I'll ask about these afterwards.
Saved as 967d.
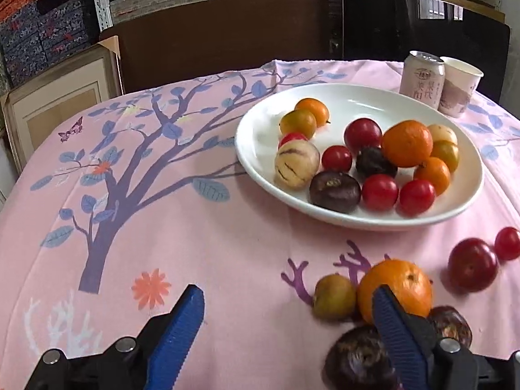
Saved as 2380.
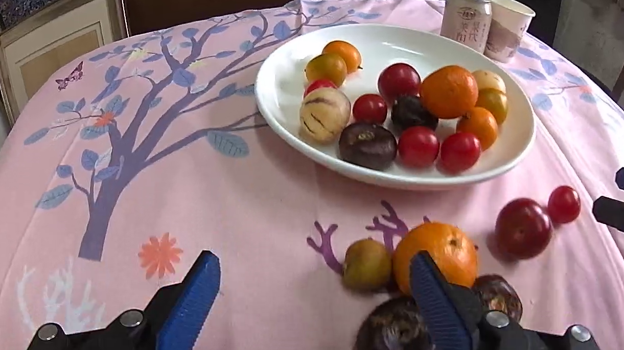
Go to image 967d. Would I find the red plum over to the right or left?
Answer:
Right.
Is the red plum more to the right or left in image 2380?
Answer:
Right.
